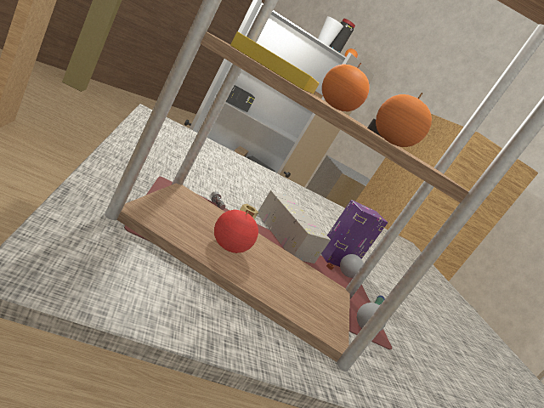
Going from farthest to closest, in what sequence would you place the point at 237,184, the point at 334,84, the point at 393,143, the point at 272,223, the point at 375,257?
the point at 237,184
the point at 272,223
the point at 375,257
the point at 334,84
the point at 393,143

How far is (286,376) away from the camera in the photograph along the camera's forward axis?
1.758 feet

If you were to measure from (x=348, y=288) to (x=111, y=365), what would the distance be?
751mm

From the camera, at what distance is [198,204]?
82.4cm

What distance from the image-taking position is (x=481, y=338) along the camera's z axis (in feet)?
3.61

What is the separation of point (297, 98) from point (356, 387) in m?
0.44

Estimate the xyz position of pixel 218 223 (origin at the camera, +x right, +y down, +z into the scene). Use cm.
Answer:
(-9.5, 3.4, 69.3)

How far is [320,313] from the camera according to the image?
0.69m

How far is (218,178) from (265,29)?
1.13 m

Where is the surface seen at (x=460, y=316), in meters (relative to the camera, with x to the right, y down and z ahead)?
(0.559, 0.335, 1.172)

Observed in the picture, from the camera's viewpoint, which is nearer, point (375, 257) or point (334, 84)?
point (334, 84)

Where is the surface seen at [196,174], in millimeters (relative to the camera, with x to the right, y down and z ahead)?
(-197, -77, 1035)

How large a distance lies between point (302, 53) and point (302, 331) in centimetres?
163.8

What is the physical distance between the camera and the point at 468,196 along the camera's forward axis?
0.53 meters

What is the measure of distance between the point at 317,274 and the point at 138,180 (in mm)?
423

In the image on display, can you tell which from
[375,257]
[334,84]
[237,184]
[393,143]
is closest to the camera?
[393,143]

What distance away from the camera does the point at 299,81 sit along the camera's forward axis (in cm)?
58.9

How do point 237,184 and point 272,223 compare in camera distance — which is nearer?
point 272,223

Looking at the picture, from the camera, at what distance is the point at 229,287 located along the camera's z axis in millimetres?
632

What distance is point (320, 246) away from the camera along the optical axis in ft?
2.96

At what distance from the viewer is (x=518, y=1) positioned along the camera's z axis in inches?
25.12

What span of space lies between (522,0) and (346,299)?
0.60 metres
